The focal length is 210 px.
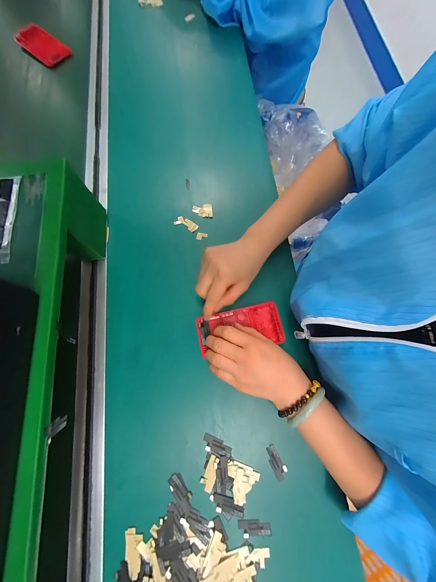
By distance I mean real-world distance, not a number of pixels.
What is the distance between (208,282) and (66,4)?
1060 millimetres

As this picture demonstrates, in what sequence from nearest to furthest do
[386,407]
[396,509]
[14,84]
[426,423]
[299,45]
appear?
[426,423] → [386,407] → [396,509] → [299,45] → [14,84]

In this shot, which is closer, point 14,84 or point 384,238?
point 384,238

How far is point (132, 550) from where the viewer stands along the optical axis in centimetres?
24.8

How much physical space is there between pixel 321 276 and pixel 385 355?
0.343 ft

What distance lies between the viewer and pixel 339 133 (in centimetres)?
28.8

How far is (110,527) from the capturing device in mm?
255

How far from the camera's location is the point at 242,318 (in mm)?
317

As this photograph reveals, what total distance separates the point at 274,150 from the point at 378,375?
706 millimetres

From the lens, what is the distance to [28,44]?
473mm

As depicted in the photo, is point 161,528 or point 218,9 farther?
point 218,9

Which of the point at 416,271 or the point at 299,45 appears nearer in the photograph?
the point at 416,271

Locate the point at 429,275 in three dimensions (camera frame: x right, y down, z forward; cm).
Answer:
(15.8, -1.2, 15.9)

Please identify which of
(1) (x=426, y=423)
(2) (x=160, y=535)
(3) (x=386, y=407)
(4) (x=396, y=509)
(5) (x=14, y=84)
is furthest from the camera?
(5) (x=14, y=84)

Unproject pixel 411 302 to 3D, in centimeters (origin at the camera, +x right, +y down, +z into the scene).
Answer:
(14.8, 0.8, 16.2)

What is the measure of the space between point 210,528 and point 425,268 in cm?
36.0

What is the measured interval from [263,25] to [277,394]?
0.758 m

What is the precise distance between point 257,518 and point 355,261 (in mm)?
326

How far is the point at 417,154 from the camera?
16.5 cm

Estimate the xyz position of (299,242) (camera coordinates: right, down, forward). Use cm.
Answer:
(20.5, -12.1, 53.4)

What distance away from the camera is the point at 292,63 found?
0.620 meters

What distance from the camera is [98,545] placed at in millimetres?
250

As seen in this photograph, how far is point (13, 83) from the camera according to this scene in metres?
0.824
